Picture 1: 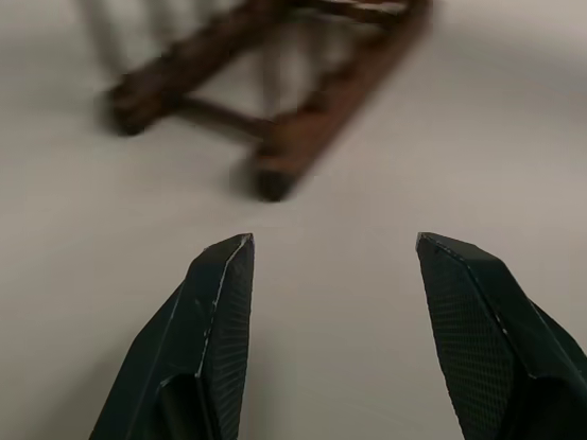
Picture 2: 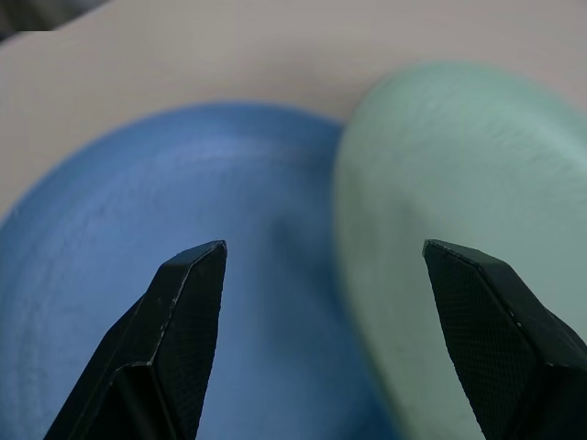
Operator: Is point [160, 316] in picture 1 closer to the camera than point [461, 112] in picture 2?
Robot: yes
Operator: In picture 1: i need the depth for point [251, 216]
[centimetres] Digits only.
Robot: 19.3
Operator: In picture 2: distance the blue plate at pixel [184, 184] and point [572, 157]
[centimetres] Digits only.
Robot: 20.0
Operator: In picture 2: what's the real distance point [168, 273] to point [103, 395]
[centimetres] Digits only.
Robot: 2.7
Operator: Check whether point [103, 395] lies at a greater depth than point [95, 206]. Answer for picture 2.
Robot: no
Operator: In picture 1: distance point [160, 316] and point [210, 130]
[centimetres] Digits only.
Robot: 18.0
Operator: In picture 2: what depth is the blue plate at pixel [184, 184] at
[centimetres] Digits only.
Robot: 16.2
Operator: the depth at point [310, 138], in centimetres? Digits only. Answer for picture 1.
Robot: 20.5
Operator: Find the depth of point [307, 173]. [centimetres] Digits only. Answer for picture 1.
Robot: 21.3
